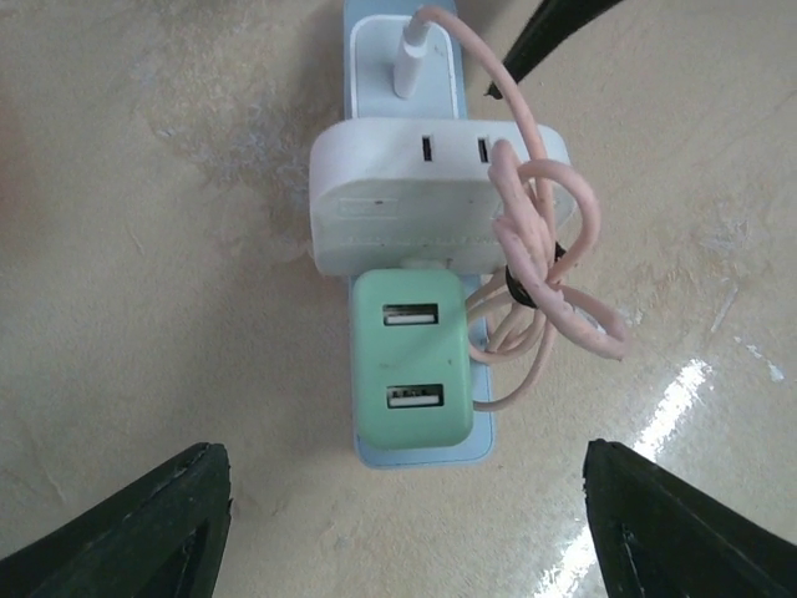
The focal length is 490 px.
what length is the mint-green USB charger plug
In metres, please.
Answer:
0.04
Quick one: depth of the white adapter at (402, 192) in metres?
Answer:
0.11
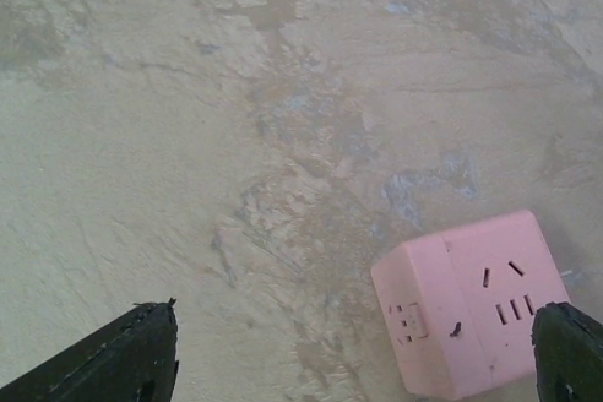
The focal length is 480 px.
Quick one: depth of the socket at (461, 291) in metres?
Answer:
0.18
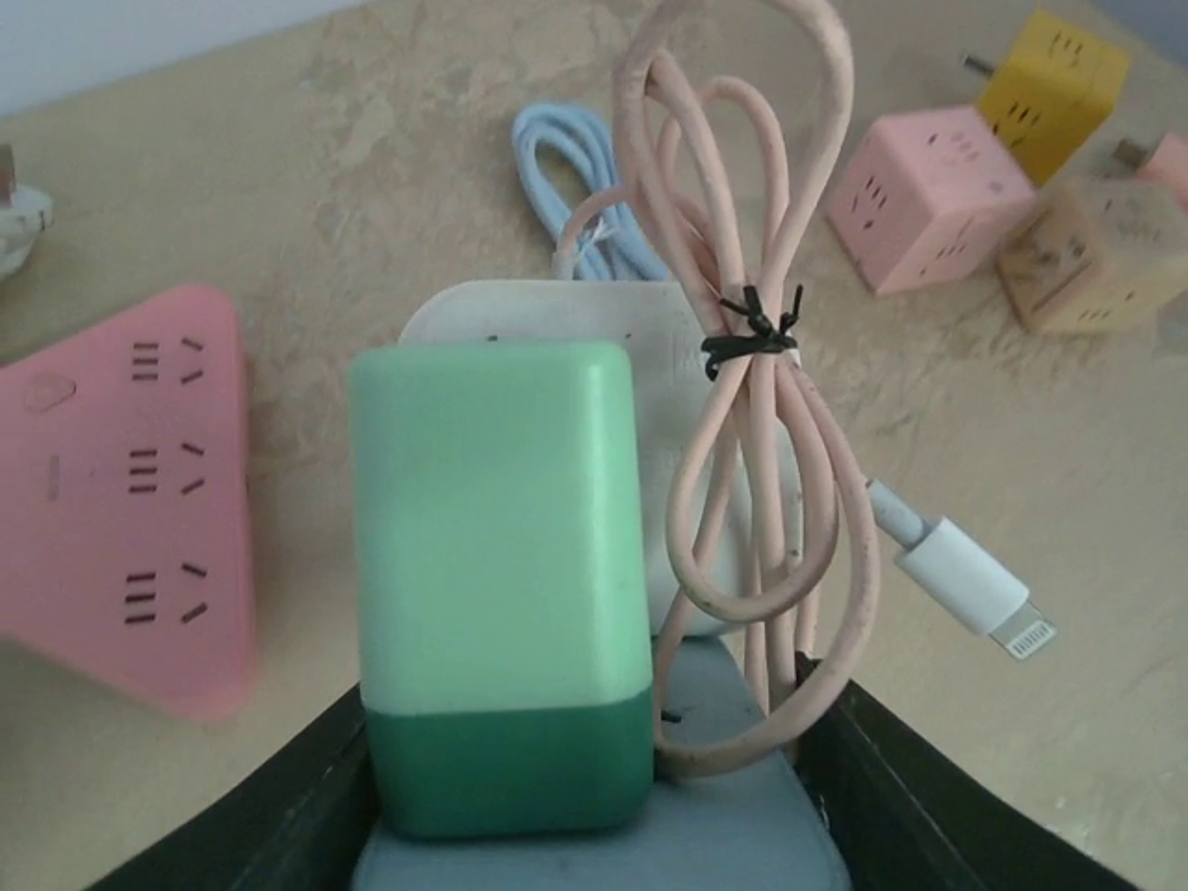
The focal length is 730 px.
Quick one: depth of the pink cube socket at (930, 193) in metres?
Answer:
0.31
